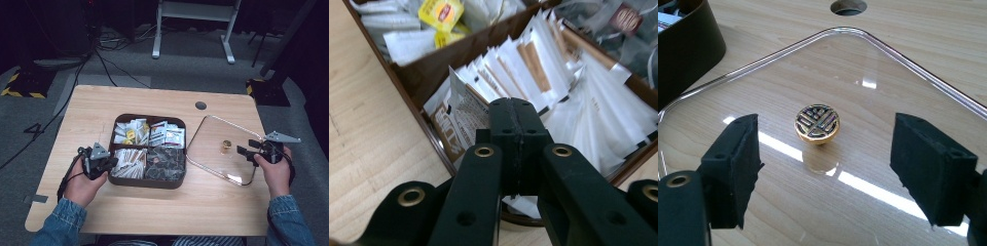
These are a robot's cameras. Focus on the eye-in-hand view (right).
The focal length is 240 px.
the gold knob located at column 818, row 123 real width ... 1.3in
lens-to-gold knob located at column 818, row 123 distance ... 6.9in
